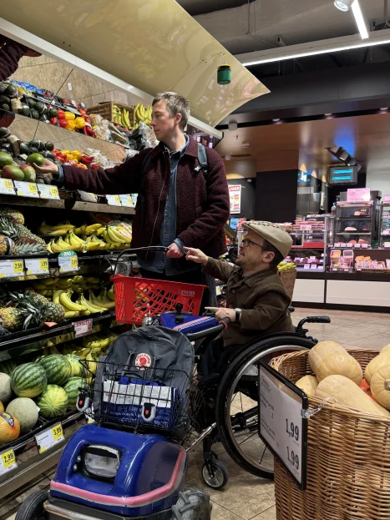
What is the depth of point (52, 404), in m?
2.625
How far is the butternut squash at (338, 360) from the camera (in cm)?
134.9
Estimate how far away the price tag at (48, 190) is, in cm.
285.2
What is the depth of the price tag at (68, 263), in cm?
297.7
